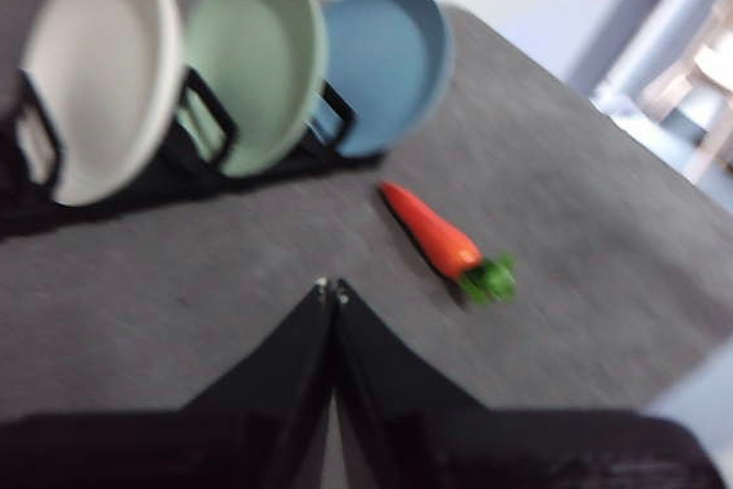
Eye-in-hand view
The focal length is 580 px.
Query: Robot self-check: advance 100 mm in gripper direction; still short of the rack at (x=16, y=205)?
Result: Yes.
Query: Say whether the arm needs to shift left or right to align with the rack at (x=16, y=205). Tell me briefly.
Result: My answer: left.
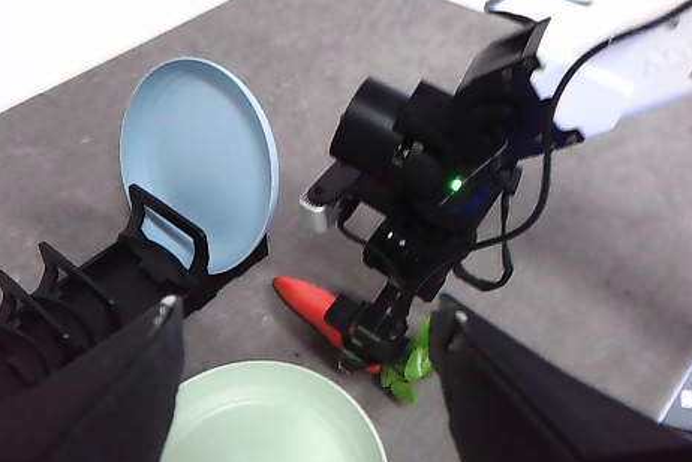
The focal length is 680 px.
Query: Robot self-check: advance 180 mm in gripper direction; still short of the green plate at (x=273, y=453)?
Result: Yes.
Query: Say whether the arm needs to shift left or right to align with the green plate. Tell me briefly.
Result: My answer: left.
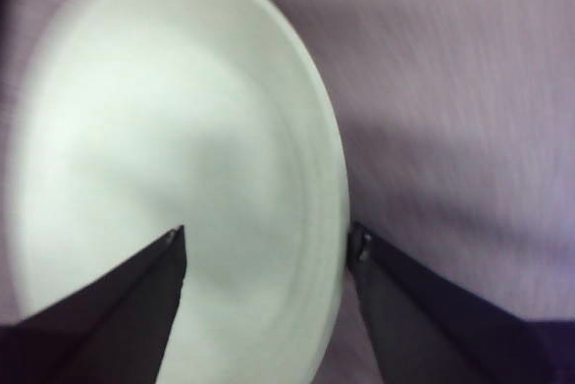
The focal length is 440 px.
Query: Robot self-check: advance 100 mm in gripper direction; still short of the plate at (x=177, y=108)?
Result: No.
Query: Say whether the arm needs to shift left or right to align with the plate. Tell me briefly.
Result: My answer: left.
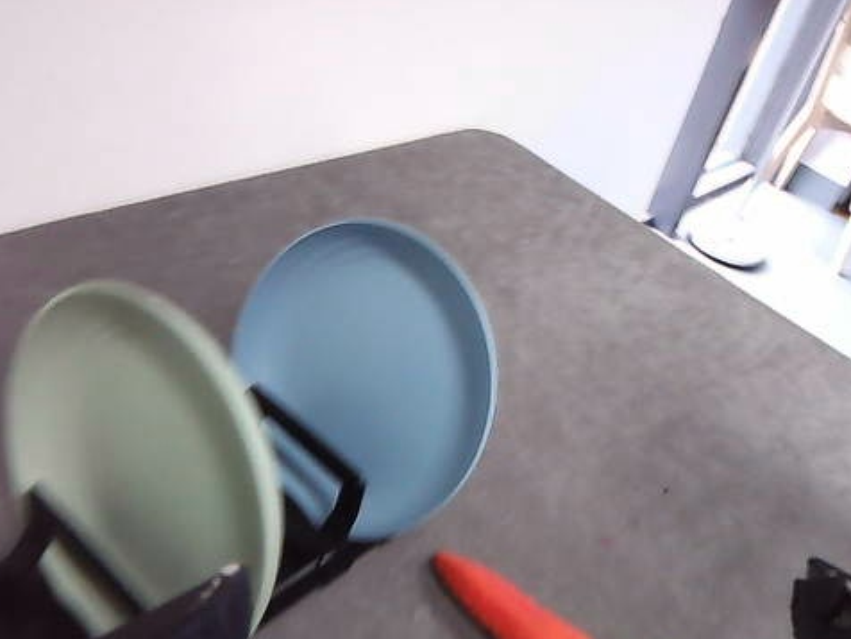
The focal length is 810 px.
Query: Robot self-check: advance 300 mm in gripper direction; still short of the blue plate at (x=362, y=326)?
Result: Yes.
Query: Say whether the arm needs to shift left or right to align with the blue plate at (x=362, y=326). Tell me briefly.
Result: My answer: left.
